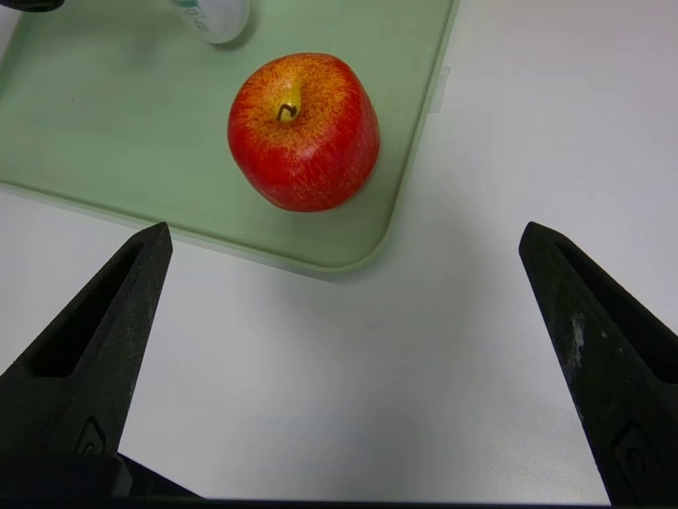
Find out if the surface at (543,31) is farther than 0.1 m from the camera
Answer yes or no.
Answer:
yes
